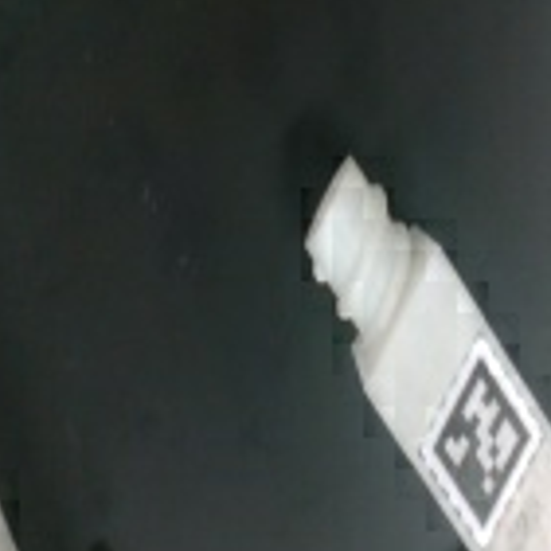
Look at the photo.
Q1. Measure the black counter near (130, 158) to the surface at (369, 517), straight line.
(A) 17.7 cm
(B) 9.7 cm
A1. (B) 9.7 cm

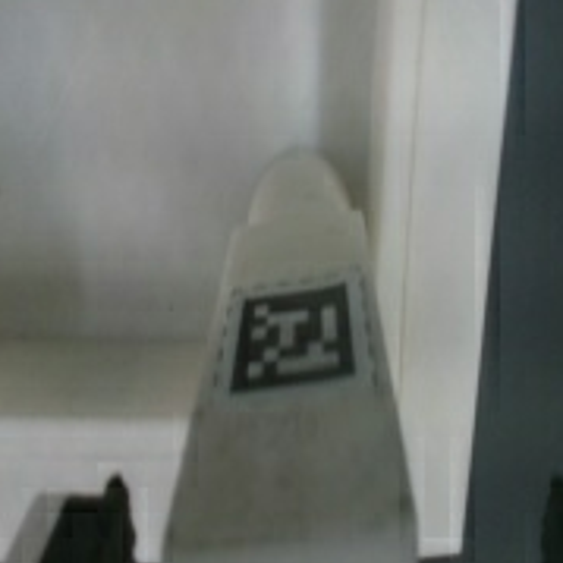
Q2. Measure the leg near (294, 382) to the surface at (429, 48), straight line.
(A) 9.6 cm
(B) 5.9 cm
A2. (B) 5.9 cm

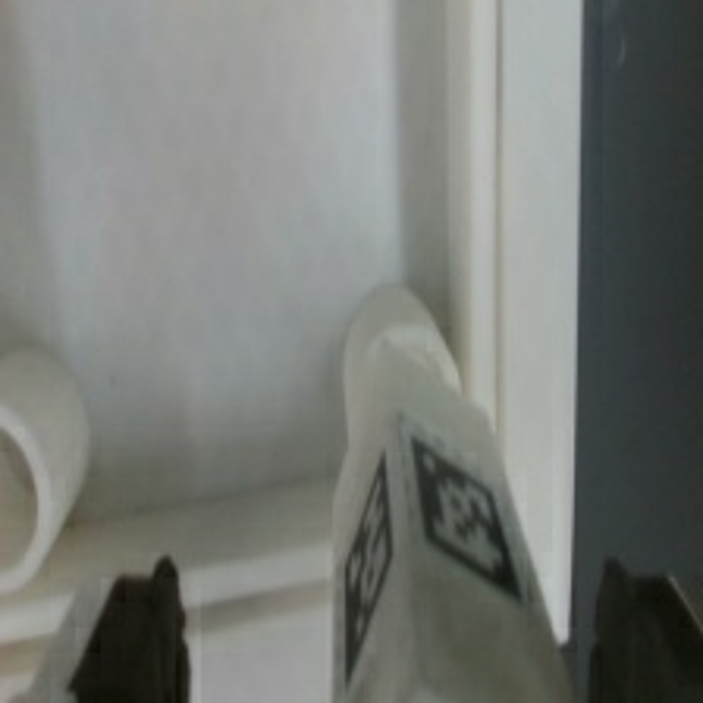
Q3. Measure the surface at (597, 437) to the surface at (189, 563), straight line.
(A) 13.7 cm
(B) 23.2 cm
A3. (A) 13.7 cm

